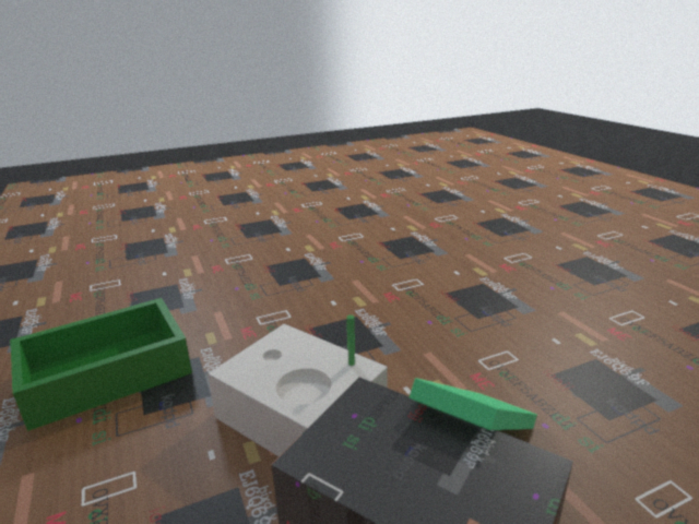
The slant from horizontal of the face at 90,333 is 90°.
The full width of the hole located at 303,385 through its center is 0.04 m.
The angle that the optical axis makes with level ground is 25°.
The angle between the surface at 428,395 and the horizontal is 51°.
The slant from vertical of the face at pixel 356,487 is 90°.
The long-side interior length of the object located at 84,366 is 0.12 m.
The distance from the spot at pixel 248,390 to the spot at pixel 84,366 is 0.15 m.
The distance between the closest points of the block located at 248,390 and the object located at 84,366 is 0.06 m.
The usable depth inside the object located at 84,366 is 0.03 m.
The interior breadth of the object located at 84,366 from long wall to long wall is 0.07 m.
